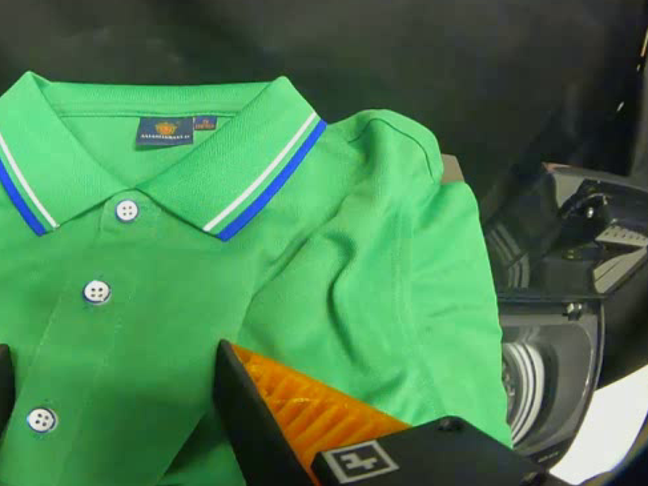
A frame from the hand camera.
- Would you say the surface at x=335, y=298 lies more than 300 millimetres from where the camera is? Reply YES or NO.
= NO
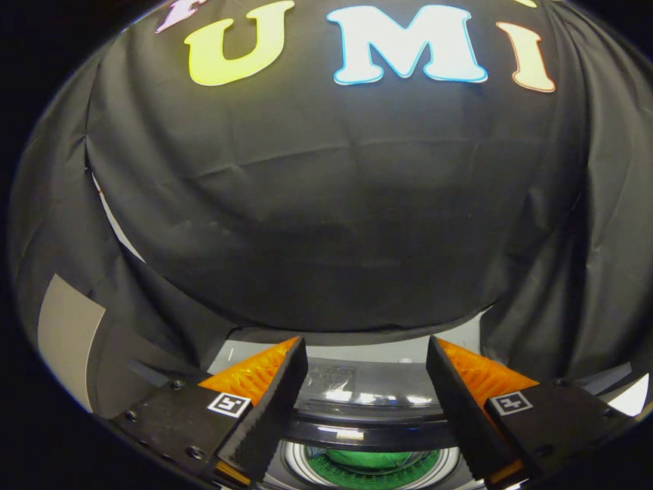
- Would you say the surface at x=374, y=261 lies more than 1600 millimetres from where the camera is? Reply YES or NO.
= NO
